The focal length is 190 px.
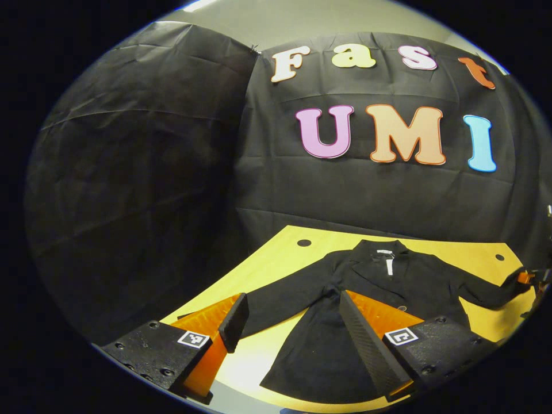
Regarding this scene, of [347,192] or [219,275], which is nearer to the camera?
[347,192]

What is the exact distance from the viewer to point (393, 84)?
504 mm

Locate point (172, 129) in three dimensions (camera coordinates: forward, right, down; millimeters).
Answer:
(558, -406, -333)

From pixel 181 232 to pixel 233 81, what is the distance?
37.08 inches

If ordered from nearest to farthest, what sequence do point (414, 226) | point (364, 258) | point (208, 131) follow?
1. point (364, 258)
2. point (414, 226)
3. point (208, 131)

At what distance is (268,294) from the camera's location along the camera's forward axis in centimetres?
38.6

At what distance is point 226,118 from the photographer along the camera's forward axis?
0.844 metres

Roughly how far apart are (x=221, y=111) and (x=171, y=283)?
36.62 inches

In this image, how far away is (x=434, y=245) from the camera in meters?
0.478

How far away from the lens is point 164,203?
0.588 metres

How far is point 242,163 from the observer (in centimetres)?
101.4

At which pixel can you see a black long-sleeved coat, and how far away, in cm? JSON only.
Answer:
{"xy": [380, 276], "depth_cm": 39.4}

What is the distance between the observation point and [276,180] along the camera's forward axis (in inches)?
38.49

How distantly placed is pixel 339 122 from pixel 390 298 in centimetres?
79.4

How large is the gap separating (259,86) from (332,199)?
92.5 cm

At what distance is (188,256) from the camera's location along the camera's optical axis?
0.714 meters

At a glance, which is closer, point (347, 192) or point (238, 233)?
point (347, 192)

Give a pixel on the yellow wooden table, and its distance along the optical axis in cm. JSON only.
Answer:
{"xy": [282, 259], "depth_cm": 53.6}

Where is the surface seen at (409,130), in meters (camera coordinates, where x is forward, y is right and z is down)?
(0.544, 0.545, -0.368)
